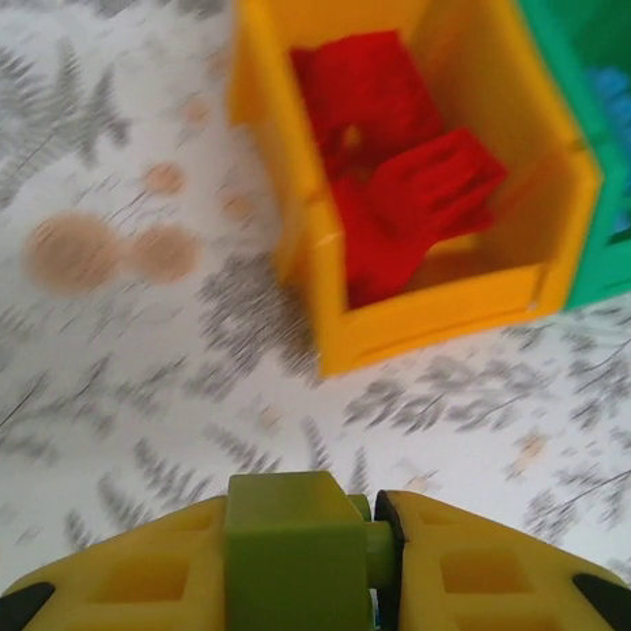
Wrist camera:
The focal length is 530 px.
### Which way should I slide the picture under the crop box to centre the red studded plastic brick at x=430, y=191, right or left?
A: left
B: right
A: left

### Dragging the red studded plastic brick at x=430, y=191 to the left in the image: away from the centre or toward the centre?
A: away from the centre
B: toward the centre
B: toward the centre

